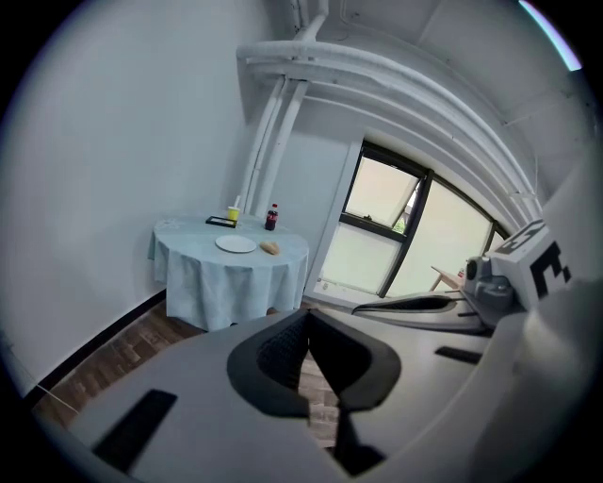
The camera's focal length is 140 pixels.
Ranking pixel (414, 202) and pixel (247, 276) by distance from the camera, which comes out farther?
Pixel (414, 202).
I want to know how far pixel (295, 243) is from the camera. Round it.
0.8 m.
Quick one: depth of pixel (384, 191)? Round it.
1.5 m.
